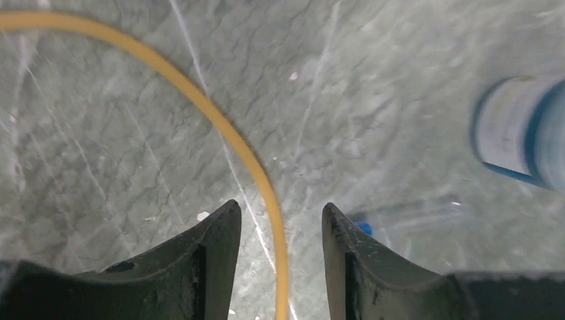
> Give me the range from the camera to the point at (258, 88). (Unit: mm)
186 mm
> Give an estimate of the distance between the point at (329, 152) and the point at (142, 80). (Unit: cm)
11.1 cm
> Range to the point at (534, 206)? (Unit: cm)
22.7 cm
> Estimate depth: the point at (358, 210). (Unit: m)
0.209 m
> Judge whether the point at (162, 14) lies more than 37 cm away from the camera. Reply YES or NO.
NO
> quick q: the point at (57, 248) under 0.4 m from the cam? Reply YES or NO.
YES
